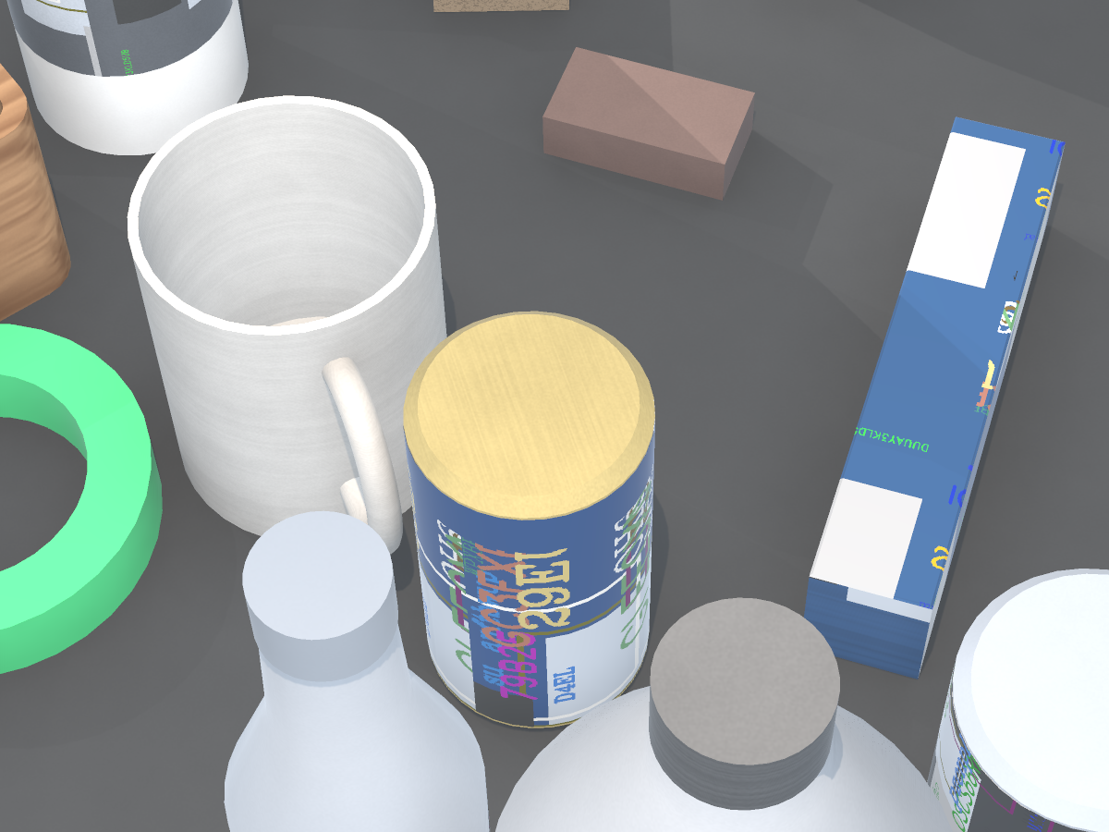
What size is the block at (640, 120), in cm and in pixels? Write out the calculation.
Real size ≈ 6.7 cm
Endpoints: (552, 97), (743, 147)
Size in the image = √((743 - 552)² + (147 - 97)²) = 197 px
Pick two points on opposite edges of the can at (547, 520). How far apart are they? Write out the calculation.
Real size ≈ 6.4 cm
Endpoints: (414, 520), (651, 520)
Size in the image = 651 - 414 = 237 px
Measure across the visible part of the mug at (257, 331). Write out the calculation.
Real size ≈ 8.5 cm
Endpoints: (153, 340), (445, 315)
Size in the image = √((445 - 153)² + (340 - 315)²) = 293 px
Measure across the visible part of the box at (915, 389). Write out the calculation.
Real size ≈ 3.7 cm
Endpoints: (873, 377), (993, 411)
Size in the image = √((993 - 873)² + (411 - 377)²) = 125 px
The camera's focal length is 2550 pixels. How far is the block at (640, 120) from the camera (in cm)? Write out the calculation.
Distance = focal length · real size / size in the image = 2550 · 6.7 / 197 = 86.7 cm
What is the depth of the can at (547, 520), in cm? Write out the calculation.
Distance = focal length · real size / size in the image = 2550 · 6.4 / 237 = 68.9 cm
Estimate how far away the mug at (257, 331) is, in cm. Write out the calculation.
Distance = focal length · real size / size in the image = 2550 · 8.5 / 293 = 74.0 cm
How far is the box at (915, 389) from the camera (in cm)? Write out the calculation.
Distance = focal length · real size / size in the image = 2550 · 3.7 / 125 = 75.5 cm
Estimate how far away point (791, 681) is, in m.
0.403
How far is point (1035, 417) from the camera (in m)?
0.808
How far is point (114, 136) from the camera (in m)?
0.868
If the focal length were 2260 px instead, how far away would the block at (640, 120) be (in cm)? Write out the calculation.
Distance = focal length · real size / size in the image = 2260 · 6.7 / 197 = 76.9 cm
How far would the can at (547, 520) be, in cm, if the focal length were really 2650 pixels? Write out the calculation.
Distance = focal length · real size / size in the image = 2650 · 6.4 / 237 = 71.6 cm
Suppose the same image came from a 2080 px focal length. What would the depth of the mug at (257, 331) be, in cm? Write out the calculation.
Distance = focal length · real size / size in the image = 2080 · 8.5 / 293 = 60.3 cm
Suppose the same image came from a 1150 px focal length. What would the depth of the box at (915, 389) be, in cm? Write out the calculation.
Distance = focal length · real size / size in the image = 1150 · 3.7 / 125 = 34.0 cm
